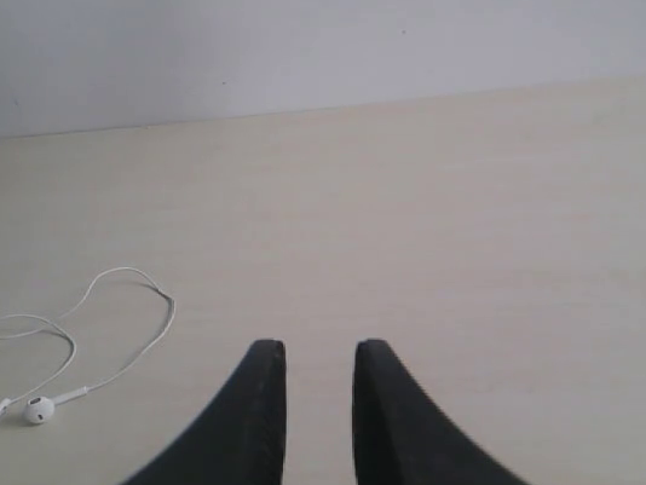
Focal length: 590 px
Point (584, 339) is at a depth of 37.0 centimeters.
In this image, the depth of point (492, 247) is roughly 45.0 centimeters.
Measured in 3D, the distance from point (618, 103) to point (368, 425) is 63.6 centimeters.
Point (61, 172) appears at a camera distance of 61.6 centimeters.
